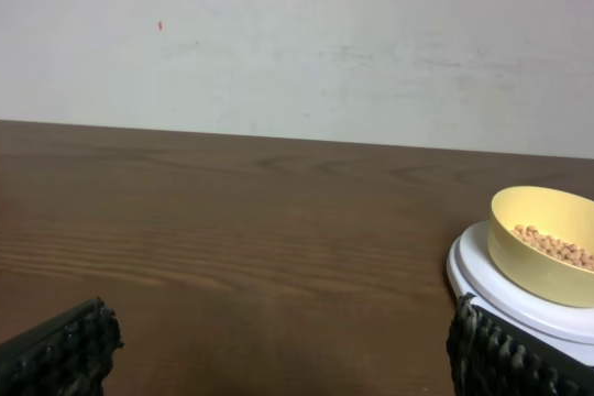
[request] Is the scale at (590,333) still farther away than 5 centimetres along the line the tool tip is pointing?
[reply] Yes.
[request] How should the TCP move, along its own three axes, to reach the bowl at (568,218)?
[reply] In the tool frame, the offset from the fingertips to the bowl at (568,218) is 25.8 centimetres right, 8.7 centimetres down and 21.4 centimetres forward.
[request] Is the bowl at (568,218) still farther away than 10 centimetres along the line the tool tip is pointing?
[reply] Yes.
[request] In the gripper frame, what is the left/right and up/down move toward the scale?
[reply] The offset is 22.3 centimetres right and 13.1 centimetres down.
